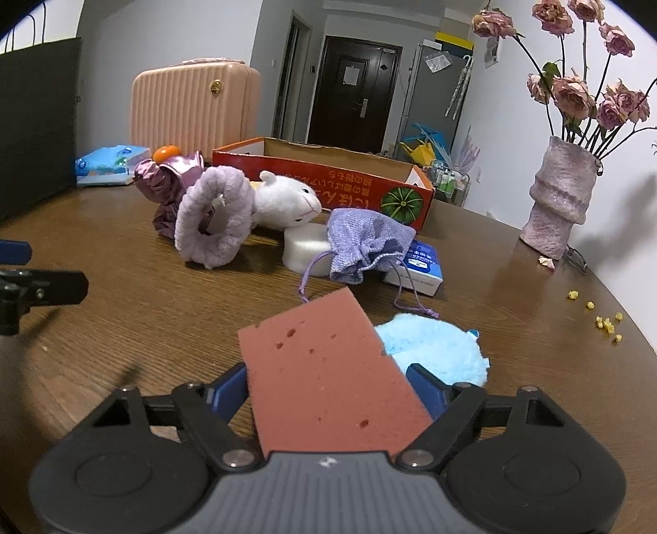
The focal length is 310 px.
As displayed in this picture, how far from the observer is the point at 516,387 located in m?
0.201

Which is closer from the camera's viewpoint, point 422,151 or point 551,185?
point 551,185

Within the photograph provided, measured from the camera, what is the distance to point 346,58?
3.537 meters

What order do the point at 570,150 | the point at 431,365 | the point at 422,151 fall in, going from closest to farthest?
the point at 431,365, the point at 570,150, the point at 422,151

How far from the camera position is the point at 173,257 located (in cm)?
27.0

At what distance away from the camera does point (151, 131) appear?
53.3cm

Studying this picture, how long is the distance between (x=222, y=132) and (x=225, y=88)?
95 millimetres

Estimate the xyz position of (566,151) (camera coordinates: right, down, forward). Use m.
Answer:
(0.437, -0.267, 0.388)

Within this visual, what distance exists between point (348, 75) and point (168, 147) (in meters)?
4.426

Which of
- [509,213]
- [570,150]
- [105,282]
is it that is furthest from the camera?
[509,213]

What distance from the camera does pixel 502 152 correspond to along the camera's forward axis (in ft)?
4.223

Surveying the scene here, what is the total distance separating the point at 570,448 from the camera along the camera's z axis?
47 millimetres

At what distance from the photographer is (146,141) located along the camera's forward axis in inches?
21.57

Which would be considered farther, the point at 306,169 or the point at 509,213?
the point at 509,213

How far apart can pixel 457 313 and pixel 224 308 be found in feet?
0.679

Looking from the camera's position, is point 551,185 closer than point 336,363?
No

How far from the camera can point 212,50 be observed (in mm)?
2000

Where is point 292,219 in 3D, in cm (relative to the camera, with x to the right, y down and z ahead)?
(-3.3, -6.8, 26.3)

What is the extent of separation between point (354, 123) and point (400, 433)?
4.848 metres

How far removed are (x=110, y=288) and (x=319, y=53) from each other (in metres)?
4.932

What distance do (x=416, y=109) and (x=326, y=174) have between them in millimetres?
2733

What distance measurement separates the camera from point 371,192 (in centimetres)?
39.3

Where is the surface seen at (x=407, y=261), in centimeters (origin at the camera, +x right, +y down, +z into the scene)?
(7.3, -3.3, 27.9)
